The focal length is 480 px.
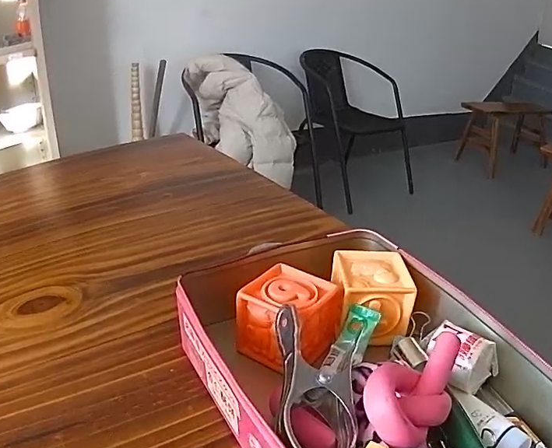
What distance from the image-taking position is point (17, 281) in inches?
16.79

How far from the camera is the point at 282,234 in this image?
1.702ft

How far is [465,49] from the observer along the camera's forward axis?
129.96 inches

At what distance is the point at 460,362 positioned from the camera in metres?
0.282

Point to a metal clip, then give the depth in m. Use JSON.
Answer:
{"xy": [311, 385], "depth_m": 0.242}

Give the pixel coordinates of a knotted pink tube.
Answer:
[410, 393]

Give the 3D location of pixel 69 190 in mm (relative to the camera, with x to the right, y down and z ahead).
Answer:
(-288, -55, 636)

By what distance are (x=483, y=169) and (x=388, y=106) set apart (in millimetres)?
790

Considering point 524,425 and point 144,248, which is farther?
point 144,248

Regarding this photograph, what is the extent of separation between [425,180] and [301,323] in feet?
8.744

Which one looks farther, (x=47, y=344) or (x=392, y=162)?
(x=392, y=162)

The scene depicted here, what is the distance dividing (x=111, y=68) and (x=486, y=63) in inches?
115.38

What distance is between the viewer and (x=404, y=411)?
0.707 ft

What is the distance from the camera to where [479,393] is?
11.70 inches

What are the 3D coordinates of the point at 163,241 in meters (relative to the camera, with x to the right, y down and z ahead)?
(-0.119, 0.017, 0.501)

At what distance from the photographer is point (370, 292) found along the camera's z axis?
0.332 metres

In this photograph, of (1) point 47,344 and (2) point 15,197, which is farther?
(2) point 15,197

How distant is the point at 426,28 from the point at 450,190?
117.2 centimetres

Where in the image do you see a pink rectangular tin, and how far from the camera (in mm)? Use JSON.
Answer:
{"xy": [254, 417], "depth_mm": 221}

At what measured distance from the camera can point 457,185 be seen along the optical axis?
2.770m
